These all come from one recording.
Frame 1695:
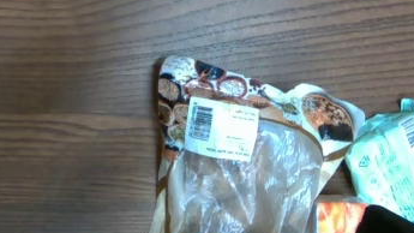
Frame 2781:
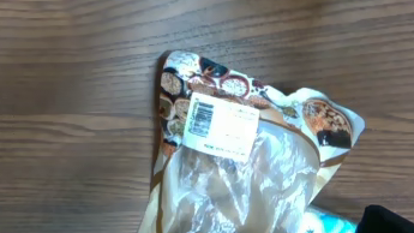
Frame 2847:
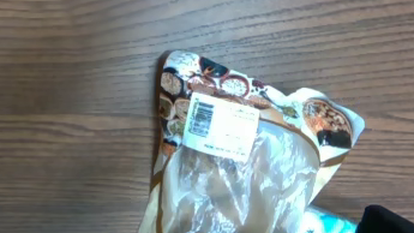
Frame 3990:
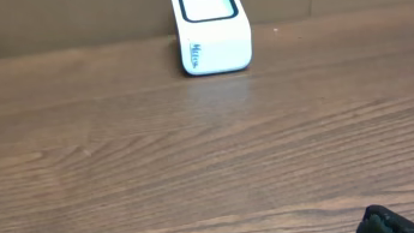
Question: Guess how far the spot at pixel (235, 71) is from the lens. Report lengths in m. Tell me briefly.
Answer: The depth is 0.51 m.

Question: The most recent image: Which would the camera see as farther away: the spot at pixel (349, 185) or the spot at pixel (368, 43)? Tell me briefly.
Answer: The spot at pixel (368, 43), I'd say.

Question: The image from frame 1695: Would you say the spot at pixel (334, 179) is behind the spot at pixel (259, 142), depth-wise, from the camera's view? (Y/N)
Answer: Y

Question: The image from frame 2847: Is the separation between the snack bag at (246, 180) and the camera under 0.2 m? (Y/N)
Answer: N

